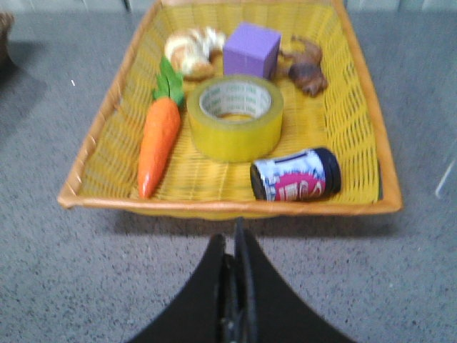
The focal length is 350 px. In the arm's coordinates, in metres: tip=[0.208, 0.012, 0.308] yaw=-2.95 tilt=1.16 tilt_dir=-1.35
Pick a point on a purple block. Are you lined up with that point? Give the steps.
Purple block: pixel (251, 49)
Where the gripper would land if lowered vertically: below the image
Offset right in the image ~ 0.020 m
Offset up in the image ~ 0.362 m
Image right, in the arm's axes = (cos(yaw), sin(yaw)) = (cos(-2.95), sin(-2.95)) = (-0.982, -0.190)
Image up, in the arm's axes = (-sin(yaw), cos(yaw)) = (0.190, -0.982)
Move = offset right * image right + offset up * image up = 0.020 * (-0.982, -0.190) + 0.362 * (0.190, -0.982) = (0.049, -0.359) m
Goal = tip + move = (0.208, 0.012) + (0.049, -0.359) = (0.257, -0.347) m
Distance to move = sqrt(0.049**2 + (-0.359)**2) = 0.362 m
Lined up (within 0.02 m)? 0.362 >= 0.02, so no
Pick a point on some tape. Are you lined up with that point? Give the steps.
Tape: pixel (251, 98)
Where the gripper would land if lowered vertically: below the image
Offset right in the image ~ 0.016 m
Offset up in the image ~ 0.304 m
Image right, in the arm's axes = (cos(yaw), sin(yaw)) = (cos(-2.95), sin(-2.95)) = (-0.982, -0.190)
Image up, in the arm's axes = (-sin(yaw), cos(yaw)) = (0.190, -0.982)
Move = offset right * image right + offset up * image up = 0.016 * (-0.982, -0.190) + 0.304 * (0.190, -0.982) = (0.042, -0.302) m
Goal = tip + move = (0.208, 0.012) + (0.042, -0.302) = (0.250, -0.290) m
Distance to move = sqrt(0.042**2 + (-0.302)**2) = 0.305 m
Lined up (within 0.02 m)? 0.305 >= 0.02, so no
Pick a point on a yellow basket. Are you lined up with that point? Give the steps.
Yellow basket: pixel (341, 121)
Where the gripper would land if lowered vertically: below the image
Offset right in the image ~ 0.116 m
Offset up in the image ~ 0.261 m
Image right, in the arm's axes = (cos(yaw), sin(yaw)) = (cos(-2.95), sin(-2.95)) = (-0.982, -0.190)
Image up, in the arm's axes = (-sin(yaw), cos(yaw)) = (0.190, -0.982)
Move = offset right * image right + offset up * image up = 0.116 * (-0.982, -0.190) + 0.261 * (0.190, -0.982) = (-0.064, -0.278) m
Goal = tip + move = (0.208, 0.012) + (-0.064, -0.278) = (0.144, -0.266) m
Distance to move = sqrt((-0.064)**2 + (-0.278)**2) = 0.285 m
Lined up (within 0.02 m)? 0.285 >= 0.02, so no
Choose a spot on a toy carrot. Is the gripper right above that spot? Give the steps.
Toy carrot: pixel (162, 124)
Where the gripper would land if lowered vertically: below the image
Offset right in the image ~ -0.089 m
Offset up in the image ~ 0.258 m
Image right, in the arm's axes = (cos(yaw), sin(yaw)) = (cos(-2.95), sin(-2.95)) = (-0.982, -0.190)
Image up, in the arm's axes = (-sin(yaw), cos(yaw)) = (0.190, -0.982)
Move = offset right * image right + offset up * image up = -0.089 * (-0.982, -0.190) + 0.258 * (0.190, -0.982) = (0.136, -0.236) m
Goal = tip + move = (0.208, 0.012) + (0.136, -0.236) = (0.344, -0.224) m
Distance to move = sqrt(0.136**2 + (-0.236)**2) = 0.272 m
Lined up (within 0.02 m)? 0.272 >= 0.02, so no
